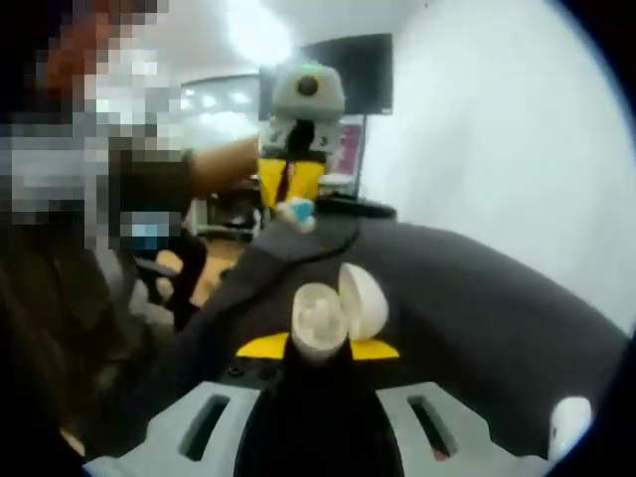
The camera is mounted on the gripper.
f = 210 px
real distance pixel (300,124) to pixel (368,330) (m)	0.21
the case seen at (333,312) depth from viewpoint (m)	0.10
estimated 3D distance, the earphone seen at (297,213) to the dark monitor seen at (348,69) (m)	0.78
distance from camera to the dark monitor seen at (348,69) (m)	0.59
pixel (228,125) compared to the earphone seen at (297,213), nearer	earphone seen at (297,213)
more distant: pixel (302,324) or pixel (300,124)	pixel (300,124)
